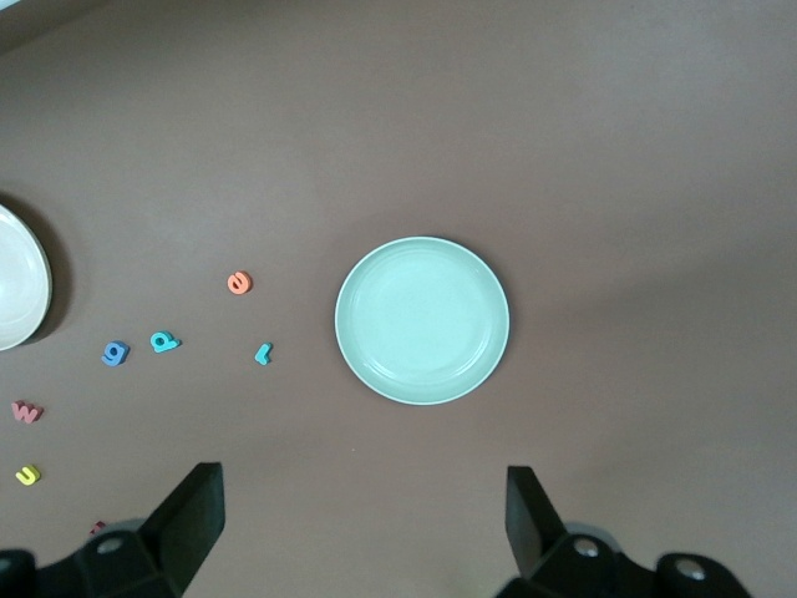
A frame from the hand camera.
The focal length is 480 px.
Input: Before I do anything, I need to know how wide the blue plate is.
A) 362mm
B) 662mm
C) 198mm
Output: C) 198mm
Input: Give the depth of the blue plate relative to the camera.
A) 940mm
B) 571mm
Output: B) 571mm
